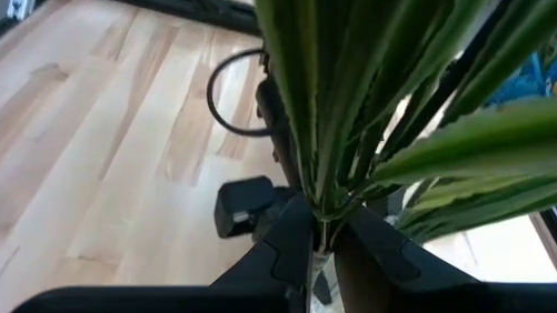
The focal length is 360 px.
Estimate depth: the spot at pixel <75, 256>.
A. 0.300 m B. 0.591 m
A. 0.300 m
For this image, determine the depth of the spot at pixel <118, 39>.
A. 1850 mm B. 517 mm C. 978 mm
B. 517 mm
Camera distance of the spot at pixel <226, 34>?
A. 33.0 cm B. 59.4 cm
B. 59.4 cm
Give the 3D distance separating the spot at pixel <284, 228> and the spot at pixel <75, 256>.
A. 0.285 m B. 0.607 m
A. 0.285 m
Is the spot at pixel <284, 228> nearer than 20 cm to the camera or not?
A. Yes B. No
A. Yes
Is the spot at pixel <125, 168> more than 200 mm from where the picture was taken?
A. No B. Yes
B. Yes
